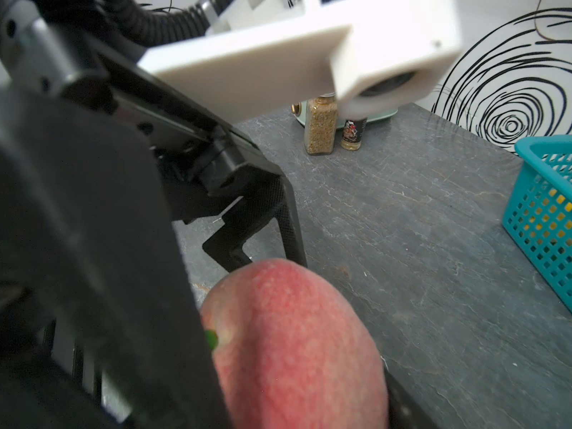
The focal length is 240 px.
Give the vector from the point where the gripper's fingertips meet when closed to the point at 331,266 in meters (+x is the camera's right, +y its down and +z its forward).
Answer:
(0.060, 0.010, 0.210)

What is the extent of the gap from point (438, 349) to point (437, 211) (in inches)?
7.68

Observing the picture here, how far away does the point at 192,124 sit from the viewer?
81 millimetres

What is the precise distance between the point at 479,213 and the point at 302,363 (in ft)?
1.389

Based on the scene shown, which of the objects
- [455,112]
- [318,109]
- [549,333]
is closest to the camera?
[549,333]

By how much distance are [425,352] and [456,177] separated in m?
0.304

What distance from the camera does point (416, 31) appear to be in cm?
6.4

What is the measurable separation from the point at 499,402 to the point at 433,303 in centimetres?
8.7

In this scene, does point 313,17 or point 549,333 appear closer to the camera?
point 313,17

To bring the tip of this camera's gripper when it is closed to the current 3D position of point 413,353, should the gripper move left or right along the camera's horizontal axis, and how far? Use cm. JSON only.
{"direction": "right", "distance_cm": 12.9}

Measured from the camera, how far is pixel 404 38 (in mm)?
65

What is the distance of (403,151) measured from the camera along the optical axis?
0.475 meters

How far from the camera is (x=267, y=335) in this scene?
64 millimetres

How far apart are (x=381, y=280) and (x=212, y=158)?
0.267 meters

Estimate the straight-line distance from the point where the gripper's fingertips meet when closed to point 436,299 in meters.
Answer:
0.258

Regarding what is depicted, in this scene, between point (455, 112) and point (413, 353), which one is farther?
point (455, 112)

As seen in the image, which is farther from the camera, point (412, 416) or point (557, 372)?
point (557, 372)

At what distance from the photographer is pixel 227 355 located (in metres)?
0.064

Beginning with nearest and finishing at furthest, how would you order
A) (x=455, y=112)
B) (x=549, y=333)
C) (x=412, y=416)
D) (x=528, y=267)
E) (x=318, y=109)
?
(x=412, y=416) → (x=549, y=333) → (x=528, y=267) → (x=318, y=109) → (x=455, y=112)

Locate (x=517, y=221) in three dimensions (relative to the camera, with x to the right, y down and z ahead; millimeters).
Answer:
(296, 9, 320)

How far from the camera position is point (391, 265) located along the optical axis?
0.308m

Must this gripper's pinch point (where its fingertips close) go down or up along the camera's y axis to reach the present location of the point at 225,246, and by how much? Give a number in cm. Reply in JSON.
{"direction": "up", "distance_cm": 3.2}

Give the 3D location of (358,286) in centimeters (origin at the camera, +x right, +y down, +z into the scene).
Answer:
(8.5, 7.9, 28.8)

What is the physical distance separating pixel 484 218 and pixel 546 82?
0.995 feet

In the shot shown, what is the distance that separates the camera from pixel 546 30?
1.429 ft

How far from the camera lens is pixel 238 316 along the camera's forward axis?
0.229ft

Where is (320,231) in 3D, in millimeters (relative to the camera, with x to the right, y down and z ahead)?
(47, 22, 341)
